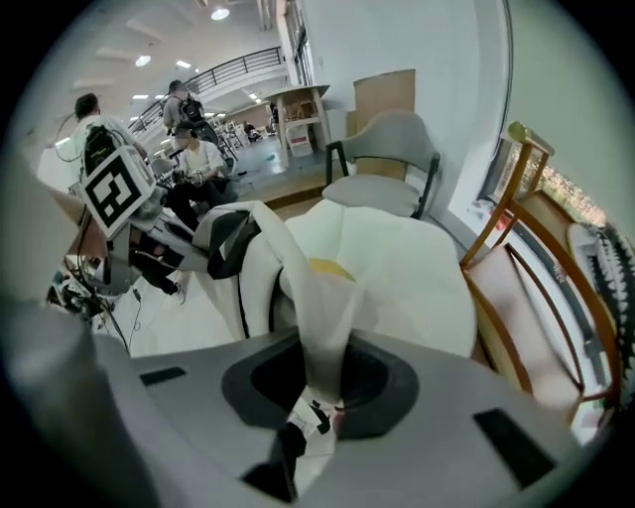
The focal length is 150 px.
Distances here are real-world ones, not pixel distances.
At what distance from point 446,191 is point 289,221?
0.793m

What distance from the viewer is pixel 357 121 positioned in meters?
0.983

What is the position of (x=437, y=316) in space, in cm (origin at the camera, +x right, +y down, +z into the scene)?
(31.5, 16.9, 33.3)

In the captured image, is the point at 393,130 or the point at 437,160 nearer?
the point at 437,160

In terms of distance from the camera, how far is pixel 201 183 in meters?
1.034

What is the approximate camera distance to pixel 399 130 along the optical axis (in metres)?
0.587

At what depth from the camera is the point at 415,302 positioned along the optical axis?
0.389 m

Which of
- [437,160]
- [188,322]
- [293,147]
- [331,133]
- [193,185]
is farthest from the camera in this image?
[293,147]

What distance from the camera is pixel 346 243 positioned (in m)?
0.641

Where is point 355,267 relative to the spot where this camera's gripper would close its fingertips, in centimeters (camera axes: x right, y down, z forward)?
(14.9, 0.2, 50.3)

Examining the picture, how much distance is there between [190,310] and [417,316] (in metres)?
1.398

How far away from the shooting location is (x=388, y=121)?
59.3 centimetres

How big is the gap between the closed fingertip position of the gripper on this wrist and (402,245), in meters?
0.436

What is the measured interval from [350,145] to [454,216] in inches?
24.93

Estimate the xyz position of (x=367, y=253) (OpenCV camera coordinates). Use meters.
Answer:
(0.175, -0.002, 0.552)

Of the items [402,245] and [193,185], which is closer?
[402,245]

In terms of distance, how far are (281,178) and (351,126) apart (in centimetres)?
85.3

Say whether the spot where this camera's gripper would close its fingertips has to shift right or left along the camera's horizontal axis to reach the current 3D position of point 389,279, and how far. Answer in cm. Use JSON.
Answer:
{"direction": "right", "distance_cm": 23.3}

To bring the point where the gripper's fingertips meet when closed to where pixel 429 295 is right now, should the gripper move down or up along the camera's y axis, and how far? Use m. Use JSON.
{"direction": "down", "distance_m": 0.064}

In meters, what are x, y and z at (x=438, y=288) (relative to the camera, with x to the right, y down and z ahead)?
(0.323, 0.095, 0.350)

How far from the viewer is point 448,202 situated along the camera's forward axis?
21.77 inches

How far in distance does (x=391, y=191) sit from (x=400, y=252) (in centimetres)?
33.2

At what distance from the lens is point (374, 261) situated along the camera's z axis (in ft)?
1.726

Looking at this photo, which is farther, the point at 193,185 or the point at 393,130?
the point at 193,185

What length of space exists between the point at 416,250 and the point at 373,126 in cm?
71.8

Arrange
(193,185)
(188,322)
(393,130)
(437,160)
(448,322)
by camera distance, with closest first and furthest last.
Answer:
(448,322) → (437,160) → (393,130) → (188,322) → (193,185)

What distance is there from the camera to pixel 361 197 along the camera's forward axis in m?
0.610
